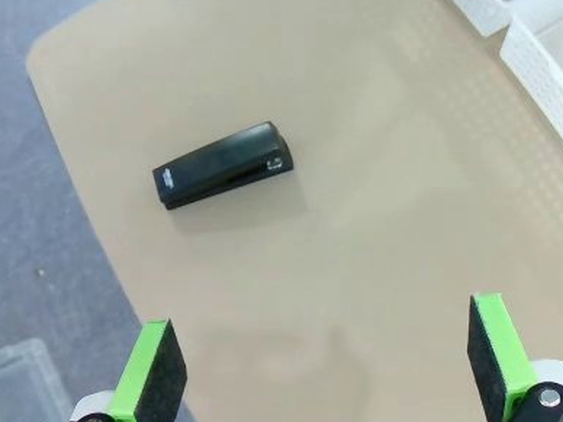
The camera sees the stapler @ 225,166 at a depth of 43.0 cm.
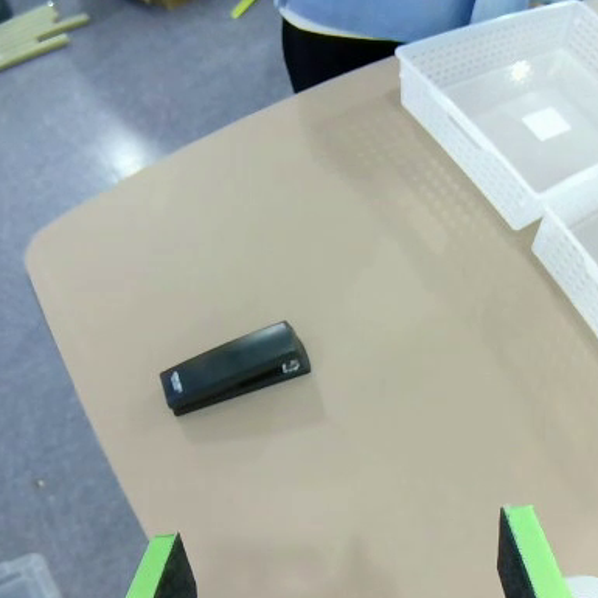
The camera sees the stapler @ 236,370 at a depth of 43.0 cm.
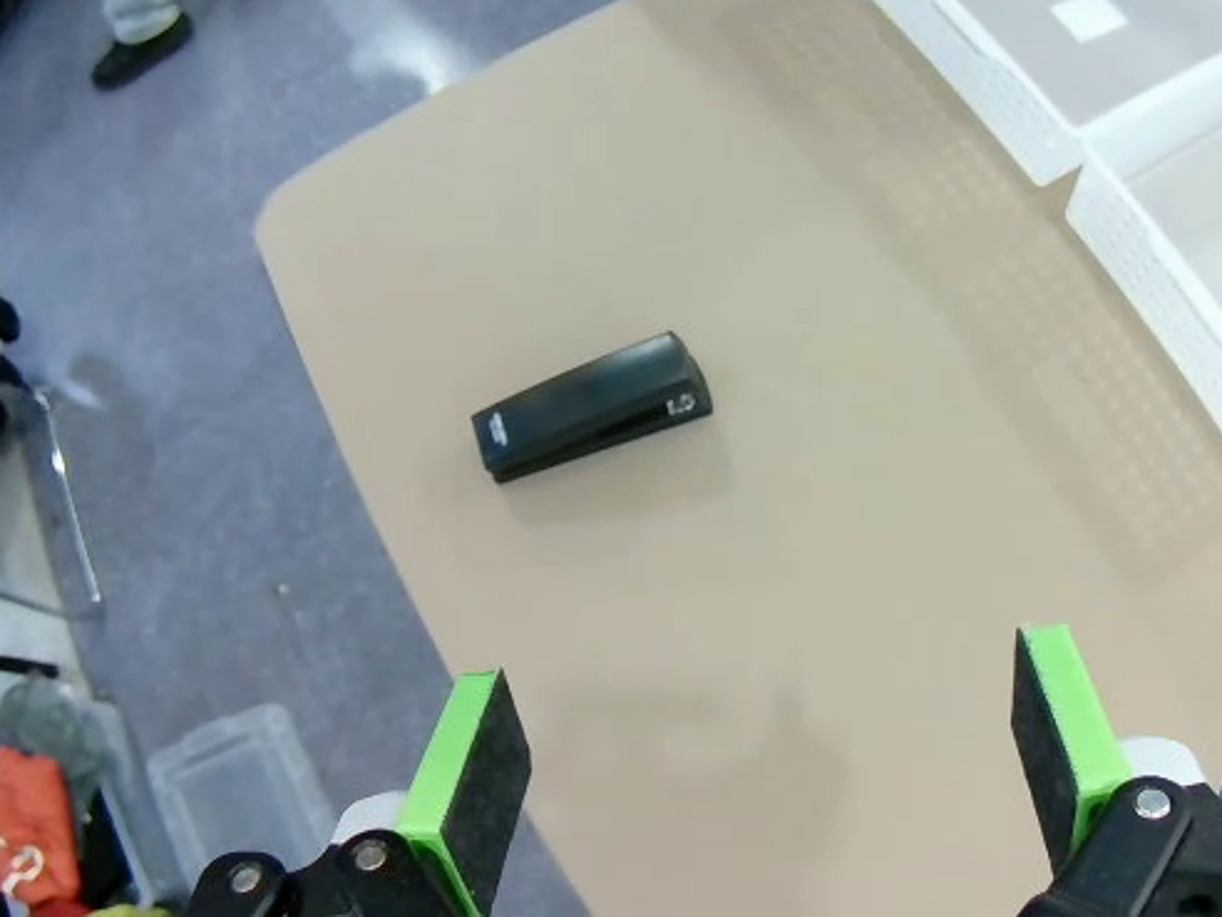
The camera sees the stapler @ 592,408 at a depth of 43.1 cm.
